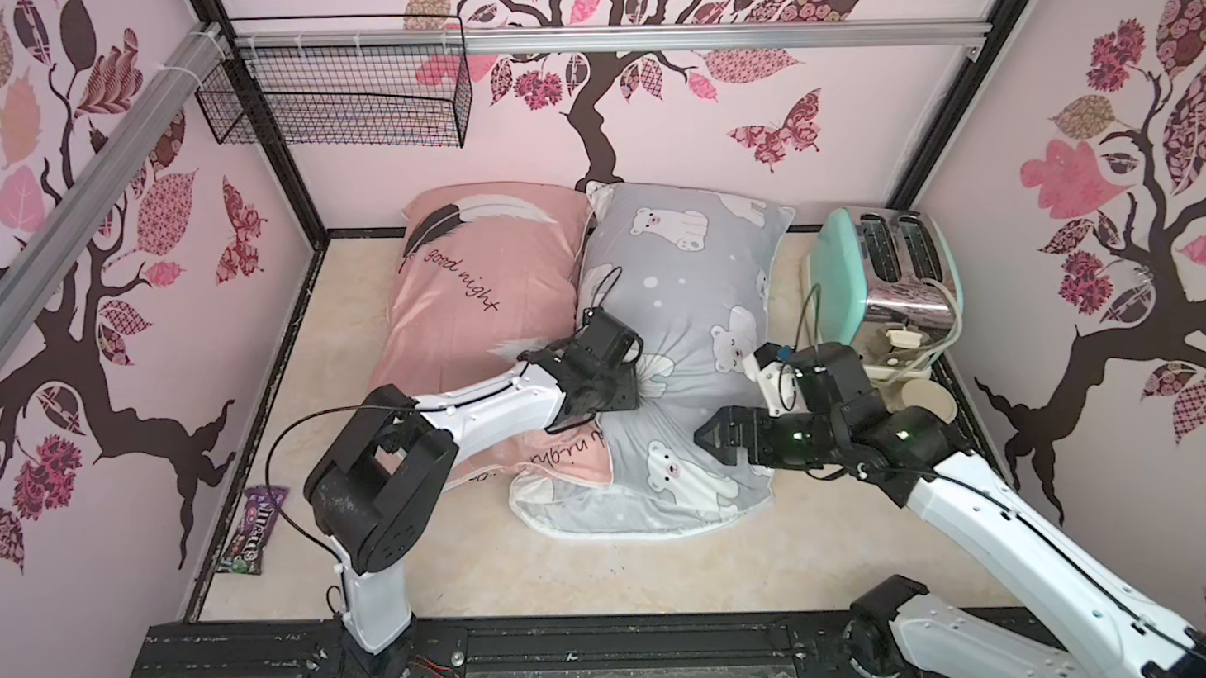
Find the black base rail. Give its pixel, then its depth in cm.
(459, 659), 74.3 cm
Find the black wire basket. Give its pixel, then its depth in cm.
(391, 97), 81.9 cm
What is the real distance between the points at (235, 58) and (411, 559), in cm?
80.2
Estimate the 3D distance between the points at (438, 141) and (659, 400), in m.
0.504
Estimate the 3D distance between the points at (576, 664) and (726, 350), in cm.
45.9
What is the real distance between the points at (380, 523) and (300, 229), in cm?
90.2
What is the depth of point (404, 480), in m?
0.476
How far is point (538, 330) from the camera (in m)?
0.896
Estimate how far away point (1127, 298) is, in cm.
73.9
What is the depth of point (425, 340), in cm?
91.2
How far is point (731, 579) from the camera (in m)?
0.822
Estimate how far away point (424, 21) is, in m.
0.944
